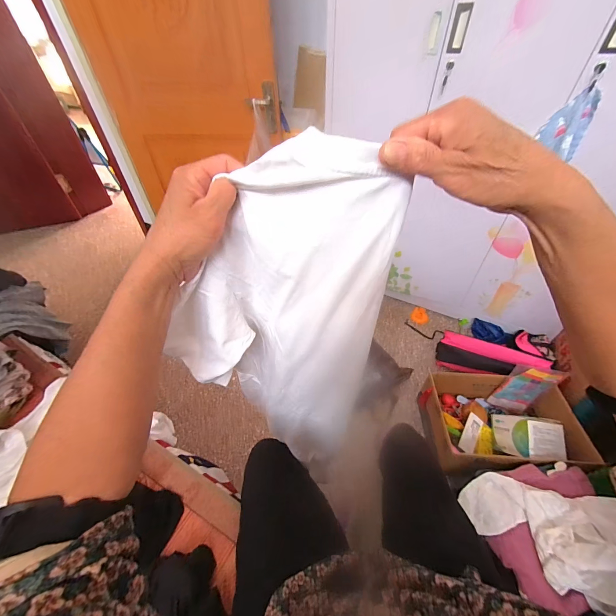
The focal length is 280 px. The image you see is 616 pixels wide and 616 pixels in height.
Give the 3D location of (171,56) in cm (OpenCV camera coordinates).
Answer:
(-50.7, -93.0, 103.6)

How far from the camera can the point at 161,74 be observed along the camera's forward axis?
106.8cm

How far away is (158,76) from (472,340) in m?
1.600

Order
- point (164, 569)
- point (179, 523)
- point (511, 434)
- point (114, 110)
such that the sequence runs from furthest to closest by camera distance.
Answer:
1. point (114, 110)
2. point (511, 434)
3. point (179, 523)
4. point (164, 569)

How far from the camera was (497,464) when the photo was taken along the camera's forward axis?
0.783 meters

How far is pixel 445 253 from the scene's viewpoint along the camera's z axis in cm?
121.7

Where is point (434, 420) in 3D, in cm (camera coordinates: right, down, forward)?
(41.1, 36.6, 90.8)

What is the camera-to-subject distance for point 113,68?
1.059 meters

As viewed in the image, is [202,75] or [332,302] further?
[202,75]

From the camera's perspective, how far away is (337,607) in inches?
9.61

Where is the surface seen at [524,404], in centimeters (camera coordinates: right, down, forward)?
(77.2, 34.5, 99.6)

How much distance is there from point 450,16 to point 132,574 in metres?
1.198

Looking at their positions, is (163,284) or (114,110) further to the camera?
(114,110)

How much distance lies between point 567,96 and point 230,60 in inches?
43.03

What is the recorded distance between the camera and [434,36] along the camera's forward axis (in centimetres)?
78.5

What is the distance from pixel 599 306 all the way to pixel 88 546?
0.379 meters

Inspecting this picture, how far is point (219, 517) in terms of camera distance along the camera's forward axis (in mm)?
521

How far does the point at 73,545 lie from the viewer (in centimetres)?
16.8

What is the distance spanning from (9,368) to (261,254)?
747 mm

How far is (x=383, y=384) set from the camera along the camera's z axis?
3.636 feet

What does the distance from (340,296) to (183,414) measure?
1.025 m

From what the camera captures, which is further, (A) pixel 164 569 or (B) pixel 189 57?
(B) pixel 189 57

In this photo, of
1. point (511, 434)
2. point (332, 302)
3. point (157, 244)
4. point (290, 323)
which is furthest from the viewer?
point (511, 434)
